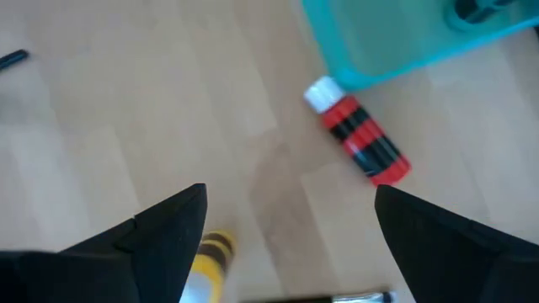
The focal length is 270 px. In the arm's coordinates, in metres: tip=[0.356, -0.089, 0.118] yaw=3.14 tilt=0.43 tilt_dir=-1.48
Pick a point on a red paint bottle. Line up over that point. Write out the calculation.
Red paint bottle: at (349, 122)
Where the gripper would land: (286, 180)
Offset right in the image ≈ 0.050 m
Offset up in the image ≈ 0.048 m
Image right, in the arm's axes = (cos(yaw), sin(yaw)) = (cos(3.14), sin(3.14)) = (-1.000, 0.002)
Image up, in the arm's axes = (-sin(yaw), cos(yaw)) = (-0.002, -1.000)
Move = offset right * image right + offset up * image up = 0.050 * (-1.000, 0.002) + 0.048 * (-0.002, -1.000) = (-0.050, -0.048) m
New position = tip + move = (0.356, -0.089) + (-0.050, -0.048) = (0.306, -0.137) m
Length of the move = sqrt((-0.050)^2 + (-0.048)^2) = 0.069 m
Lined up before moving (within 0.02 m)? 0.069 >= 0.02, so no
